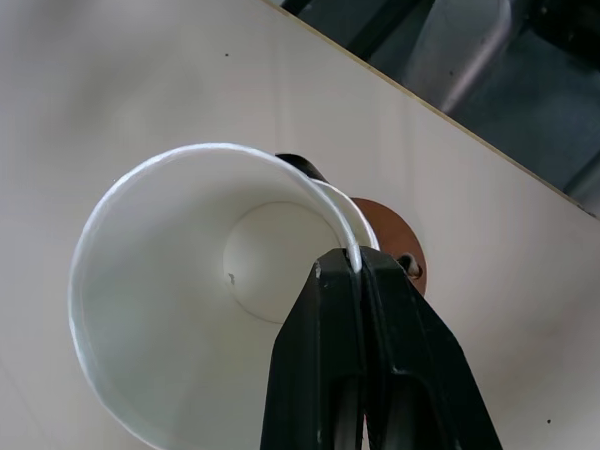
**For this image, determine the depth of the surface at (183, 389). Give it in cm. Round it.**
11 centimetres

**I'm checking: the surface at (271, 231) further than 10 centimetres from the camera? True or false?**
true

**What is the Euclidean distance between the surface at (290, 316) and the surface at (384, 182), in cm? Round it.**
21 centimetres

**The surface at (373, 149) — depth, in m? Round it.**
0.27 metres

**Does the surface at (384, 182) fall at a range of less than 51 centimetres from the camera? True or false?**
true

